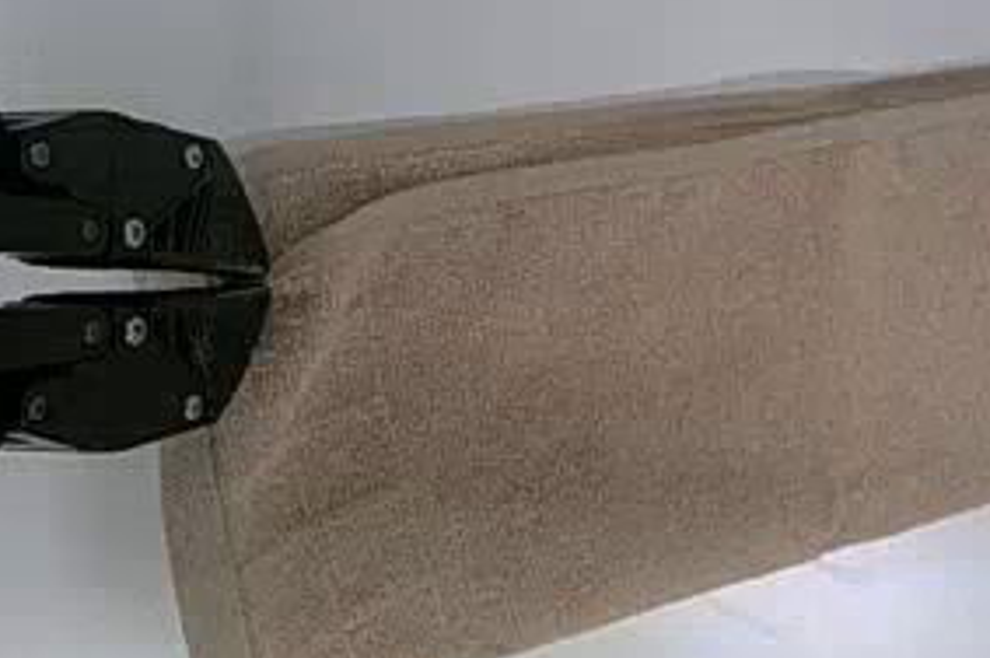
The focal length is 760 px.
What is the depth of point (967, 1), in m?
0.278
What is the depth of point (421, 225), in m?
0.220
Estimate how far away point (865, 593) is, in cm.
30.5
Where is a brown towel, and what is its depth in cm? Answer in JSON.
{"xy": [645, 348], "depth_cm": 24.9}
